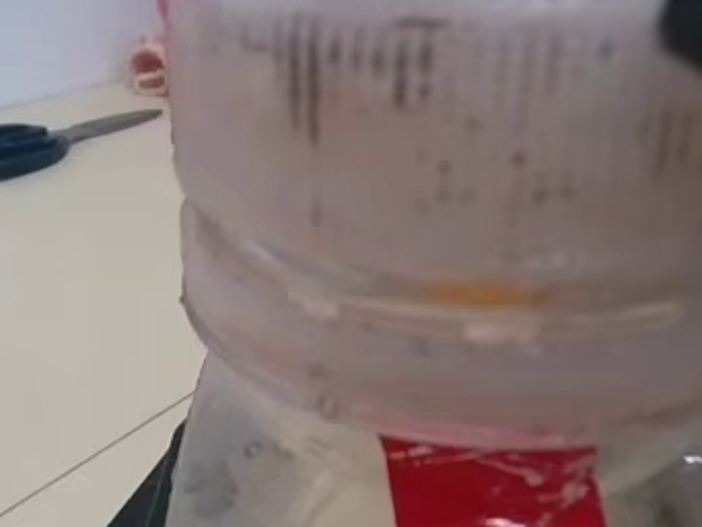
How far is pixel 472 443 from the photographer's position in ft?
0.196

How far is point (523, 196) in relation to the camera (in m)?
0.058

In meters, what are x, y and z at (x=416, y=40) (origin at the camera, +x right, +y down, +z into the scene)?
(0.004, -0.015, 0.056)

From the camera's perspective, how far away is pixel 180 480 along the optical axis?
68 millimetres

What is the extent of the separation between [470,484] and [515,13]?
3.3 cm

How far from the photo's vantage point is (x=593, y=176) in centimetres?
5.8

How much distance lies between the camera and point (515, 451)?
0.059 m

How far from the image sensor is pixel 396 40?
0.056 m

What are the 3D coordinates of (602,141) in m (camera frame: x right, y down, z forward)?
(0.017, -0.008, 0.057)

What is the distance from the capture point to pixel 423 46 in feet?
0.183

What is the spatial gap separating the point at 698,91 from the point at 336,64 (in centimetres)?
2.4

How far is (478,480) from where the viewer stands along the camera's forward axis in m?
0.059

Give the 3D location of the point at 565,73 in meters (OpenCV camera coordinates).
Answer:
(0.014, -0.013, 0.055)

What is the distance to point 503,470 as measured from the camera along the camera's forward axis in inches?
2.31
